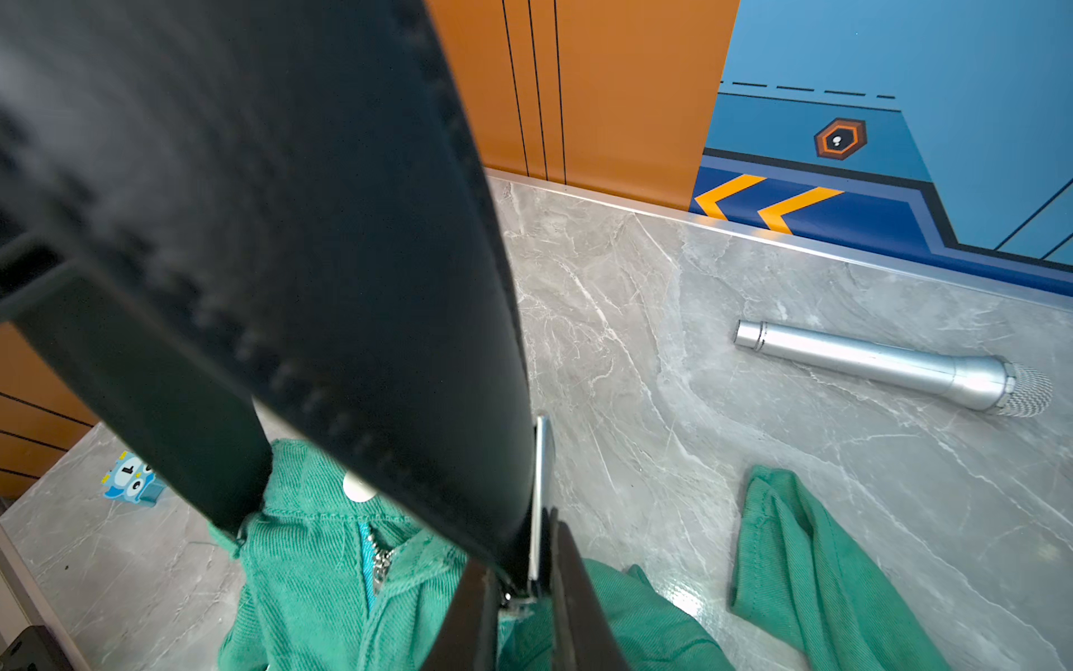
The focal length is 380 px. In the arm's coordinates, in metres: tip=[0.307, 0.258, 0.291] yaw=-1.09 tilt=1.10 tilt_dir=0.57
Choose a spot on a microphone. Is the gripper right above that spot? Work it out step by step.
Microphone: pixel (859, 358)
Going straight down, the gripper lands at: (527, 541)
Offset right in the picture: about 0.285 m
Offset up in the picture: about 0.181 m
Picture right, in the arm's axes = (cos(yaw), sin(yaw)) = (cos(-1.09), sin(-1.09)) = (0.462, -0.887)
Picture up, in the arm's axes = (-sin(yaw), cos(yaw)) = (0.887, 0.462)
Move = offset right * picture right + offset up * picture up = 0.285 * (0.462, -0.887) + 0.181 * (0.887, 0.462) = (0.292, -0.169) m
New position = tip + move = (0.307, 0.258) + (0.292, -0.169) = (0.599, 0.089) m
Distance to move = sqrt(0.292^2 + (-0.169)^2) = 0.337 m
Lined up (within 0.02 m)? 0.337 >= 0.02, so no
